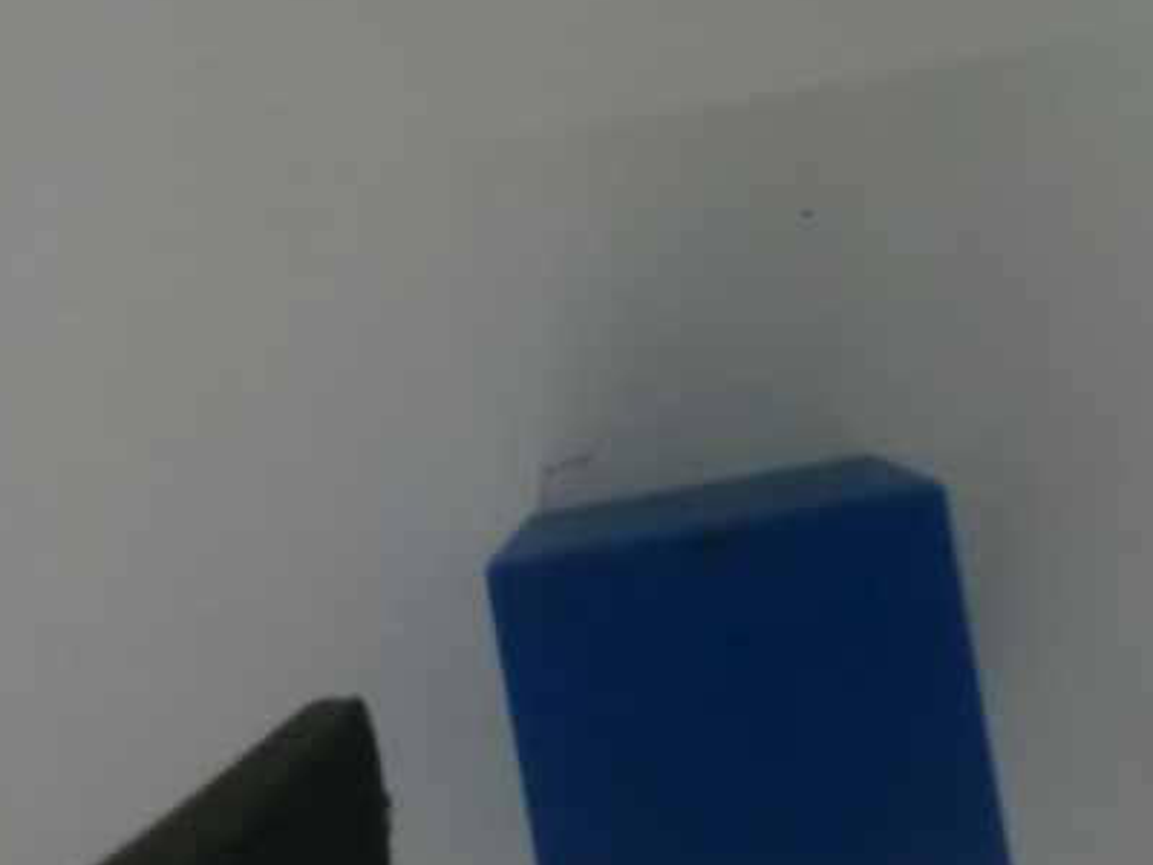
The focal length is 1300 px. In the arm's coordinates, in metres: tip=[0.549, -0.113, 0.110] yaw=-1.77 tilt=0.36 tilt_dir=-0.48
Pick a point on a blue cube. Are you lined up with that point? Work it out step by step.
Blue cube: pixel (733, 618)
Going straight down, the gripper lands at: (767, 738)
Gap right in the picture ≈ -0.003 m
Gap up in the picture ≈ 0.013 m
Picture right, in the arm's axes = (cos(yaw), sin(yaw)) = (cos(-1.77), sin(-1.77)) = (-0.198, -0.980)
Picture up, in the arm's axes = (-sin(yaw), cos(yaw)) = (0.980, -0.198)
Move = gap right × picture right + gap up × picture up = -0.003 × (-0.198, -0.980) + 0.013 × (0.980, -0.198) = (0.013, 0.000) m
New position = tip + move = (0.549, -0.113) + (0.013, 0.000) = (0.562, -0.113) m
Distance to move = √(0.013² + 0.000²) = 0.013 m
Lined up (within 0.02 m)? 0.013 < 0.02, so yes
